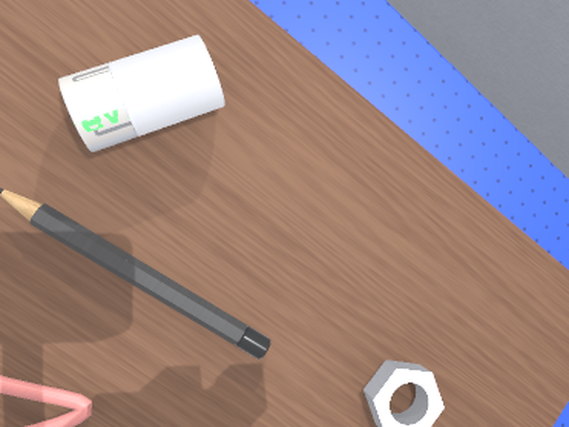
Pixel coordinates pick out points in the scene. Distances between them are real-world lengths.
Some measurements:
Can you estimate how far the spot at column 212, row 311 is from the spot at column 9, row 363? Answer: It's about 8.9 cm.
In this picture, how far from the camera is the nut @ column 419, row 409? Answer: Maybe 27.8 cm.
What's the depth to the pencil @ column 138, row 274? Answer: 25.9 cm from the camera.
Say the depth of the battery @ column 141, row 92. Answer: That's 23.8 cm.
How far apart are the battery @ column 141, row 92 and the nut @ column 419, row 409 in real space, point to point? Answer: It's about 19.7 cm.
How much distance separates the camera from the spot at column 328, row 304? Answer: That's 28.2 cm.
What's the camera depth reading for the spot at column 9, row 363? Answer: Close to 26.1 cm.
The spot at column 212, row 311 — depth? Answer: 26.4 cm.
